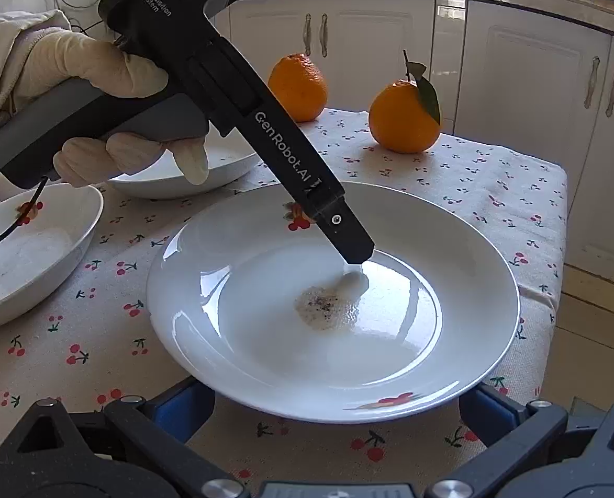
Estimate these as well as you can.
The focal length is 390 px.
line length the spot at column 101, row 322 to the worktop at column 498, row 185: 14.0 inches.
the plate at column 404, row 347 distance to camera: 6.0 inches.
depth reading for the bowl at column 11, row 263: 9.8 inches.
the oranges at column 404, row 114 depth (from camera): 14.8 inches.
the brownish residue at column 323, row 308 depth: 6.7 inches.
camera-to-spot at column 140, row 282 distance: 9.1 inches.
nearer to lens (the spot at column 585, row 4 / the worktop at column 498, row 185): The worktop at column 498, row 185.
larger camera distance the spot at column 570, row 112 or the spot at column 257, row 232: The spot at column 570, row 112.
